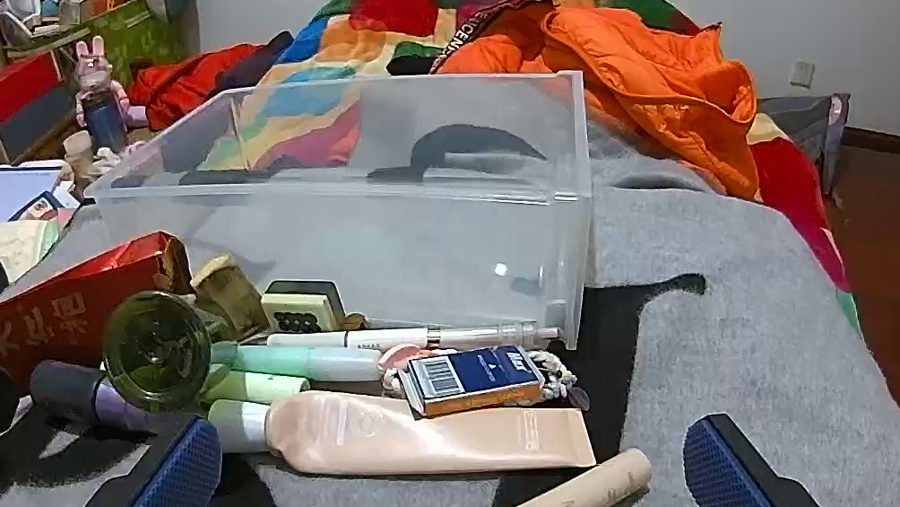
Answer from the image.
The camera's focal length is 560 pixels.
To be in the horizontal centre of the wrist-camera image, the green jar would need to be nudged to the right.
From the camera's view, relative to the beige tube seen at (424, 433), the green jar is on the left.
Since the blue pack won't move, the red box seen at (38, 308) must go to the right in the image to meet it.
